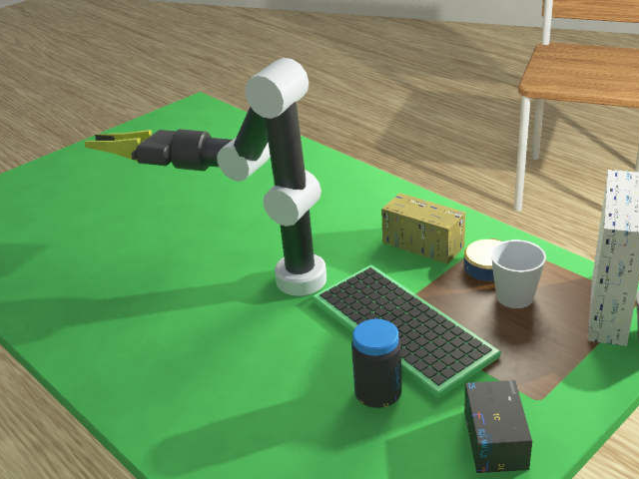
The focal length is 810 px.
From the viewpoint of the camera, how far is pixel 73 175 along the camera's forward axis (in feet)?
5.867

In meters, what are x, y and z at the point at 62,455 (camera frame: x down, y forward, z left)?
(0.539, 2.051, 0.641)

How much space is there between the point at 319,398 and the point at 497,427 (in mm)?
269

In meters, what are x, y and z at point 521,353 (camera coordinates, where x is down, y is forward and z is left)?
(0.173, 1.220, -0.306)

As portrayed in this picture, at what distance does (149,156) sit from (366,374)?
1.880 ft

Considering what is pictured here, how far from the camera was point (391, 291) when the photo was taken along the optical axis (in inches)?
52.97

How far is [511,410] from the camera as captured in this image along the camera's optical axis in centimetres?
105.4

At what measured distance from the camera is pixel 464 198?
2.901m

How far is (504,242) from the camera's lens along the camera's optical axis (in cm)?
131.6

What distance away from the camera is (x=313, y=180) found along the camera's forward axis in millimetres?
1310

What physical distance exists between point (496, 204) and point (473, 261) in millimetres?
1544

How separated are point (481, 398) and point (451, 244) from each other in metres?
0.389

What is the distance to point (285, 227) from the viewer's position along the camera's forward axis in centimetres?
132.2

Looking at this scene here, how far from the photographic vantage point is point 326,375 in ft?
3.986

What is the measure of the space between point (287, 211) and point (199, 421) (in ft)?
1.146

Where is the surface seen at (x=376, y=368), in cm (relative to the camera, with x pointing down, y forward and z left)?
(17.6, 110.2, -7.8)

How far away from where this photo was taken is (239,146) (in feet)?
4.480

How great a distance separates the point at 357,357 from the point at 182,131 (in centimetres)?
56.4
